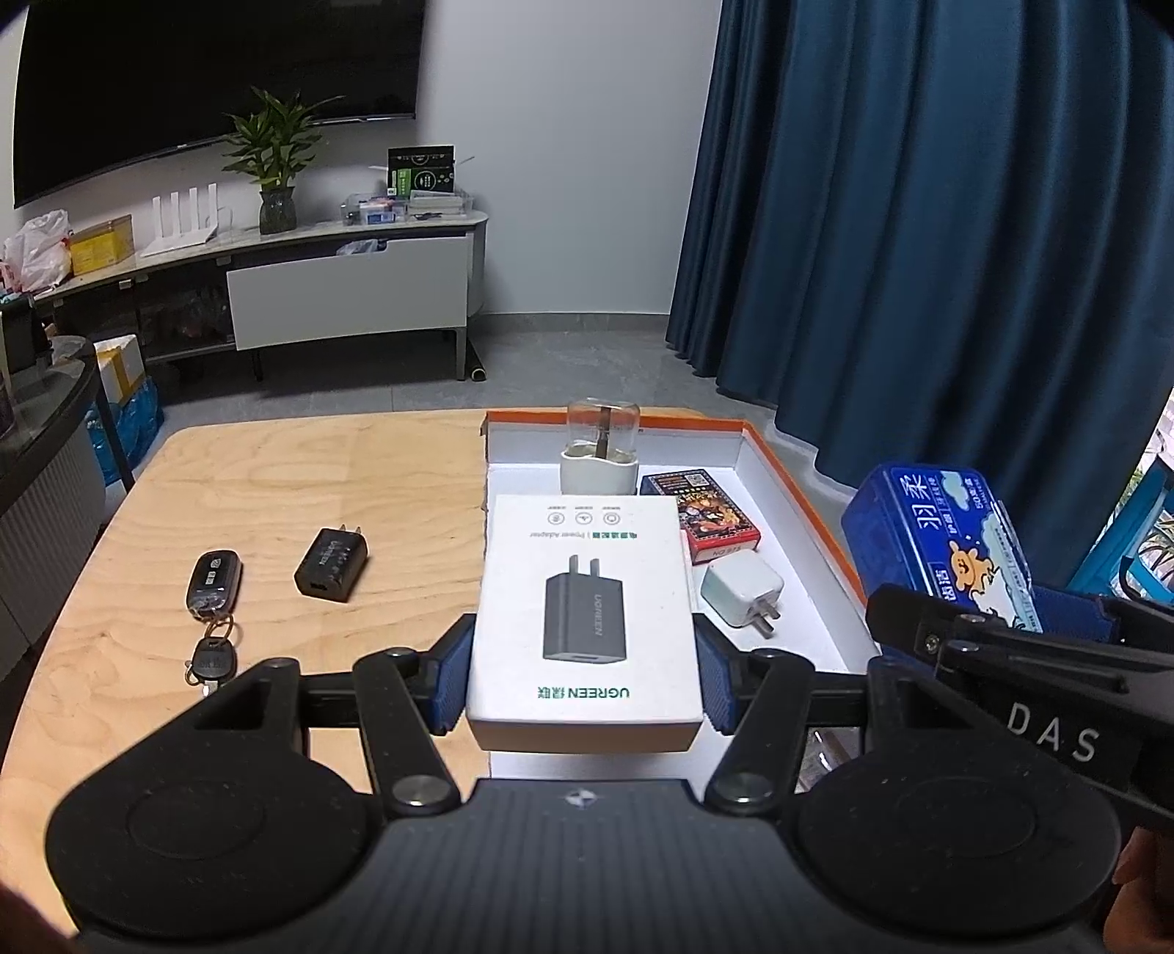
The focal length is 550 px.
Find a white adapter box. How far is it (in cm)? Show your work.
Pixel: (585, 613)
Opposite edges: (476, 623), (692, 625)
Apparent span = √((692 − 476)² + (625 − 623)²) = 216 px
Actual span ≈ 5.5 cm
Distance from the camera = focal length × actual span ÷ apparent span = 550 × 5.5 ÷ 216 = 14.0 cm
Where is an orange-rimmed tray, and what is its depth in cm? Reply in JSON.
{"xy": [797, 500], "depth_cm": 38.7}
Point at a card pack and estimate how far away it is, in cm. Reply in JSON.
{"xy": [705, 518], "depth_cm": 38.2}
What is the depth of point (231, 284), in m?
0.980
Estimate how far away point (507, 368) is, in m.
1.522
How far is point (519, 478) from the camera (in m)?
0.431
